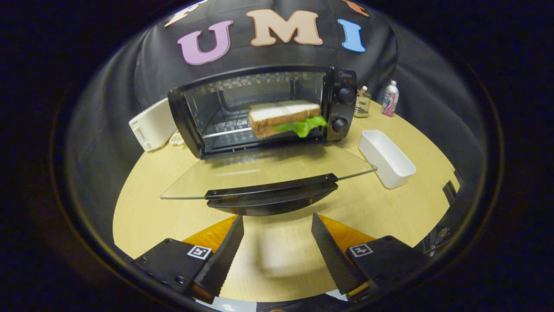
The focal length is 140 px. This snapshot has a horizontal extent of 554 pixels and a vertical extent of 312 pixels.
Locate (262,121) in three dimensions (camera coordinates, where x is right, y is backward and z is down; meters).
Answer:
(-0.025, -0.195, -0.066)

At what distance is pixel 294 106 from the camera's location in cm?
22.0

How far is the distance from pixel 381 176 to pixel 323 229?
0.19 meters

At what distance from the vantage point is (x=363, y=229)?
15.9 centimetres

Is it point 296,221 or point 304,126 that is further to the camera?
point 304,126

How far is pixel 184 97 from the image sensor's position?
177 millimetres

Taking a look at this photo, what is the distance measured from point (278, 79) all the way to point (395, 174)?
26.4cm

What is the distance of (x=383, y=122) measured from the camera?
1.398ft

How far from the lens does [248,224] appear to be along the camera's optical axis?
0.18 m

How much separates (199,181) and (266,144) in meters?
0.16

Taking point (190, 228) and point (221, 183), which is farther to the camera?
point (221, 183)

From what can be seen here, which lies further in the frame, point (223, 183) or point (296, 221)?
point (223, 183)

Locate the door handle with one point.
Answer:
(272, 190)

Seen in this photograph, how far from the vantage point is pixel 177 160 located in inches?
12.52

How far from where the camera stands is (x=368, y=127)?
390 mm

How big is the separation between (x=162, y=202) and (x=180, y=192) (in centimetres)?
5.3

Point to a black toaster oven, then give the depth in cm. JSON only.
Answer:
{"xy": [340, 108], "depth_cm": 23.2}

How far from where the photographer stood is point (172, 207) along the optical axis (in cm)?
19.6

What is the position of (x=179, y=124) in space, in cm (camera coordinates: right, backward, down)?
(-18.4, -20.5, -7.9)
